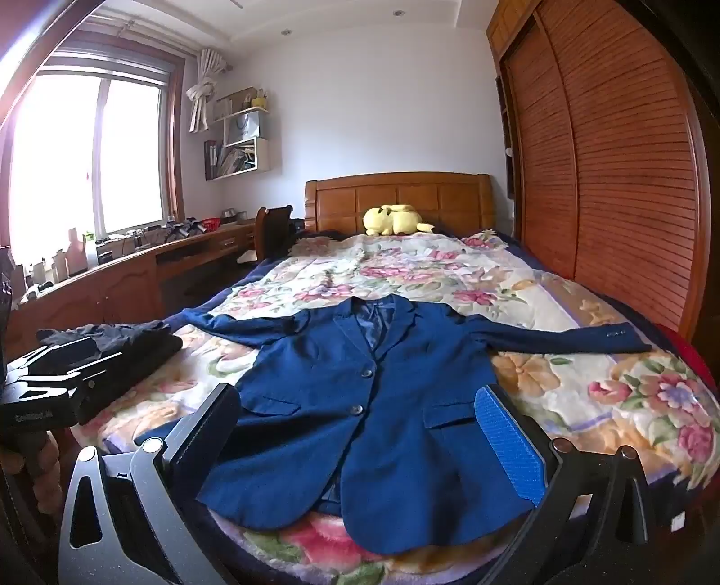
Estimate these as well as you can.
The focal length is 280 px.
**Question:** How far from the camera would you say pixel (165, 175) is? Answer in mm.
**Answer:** About 1515 mm

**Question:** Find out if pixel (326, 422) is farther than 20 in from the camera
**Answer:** No

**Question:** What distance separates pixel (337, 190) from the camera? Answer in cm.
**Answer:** About 195.9 cm

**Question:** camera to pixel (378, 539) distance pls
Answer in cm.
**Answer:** About 17.7 cm

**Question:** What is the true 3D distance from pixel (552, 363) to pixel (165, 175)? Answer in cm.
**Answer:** About 238.5 cm

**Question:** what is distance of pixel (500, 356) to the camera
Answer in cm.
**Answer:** About 46.1 cm

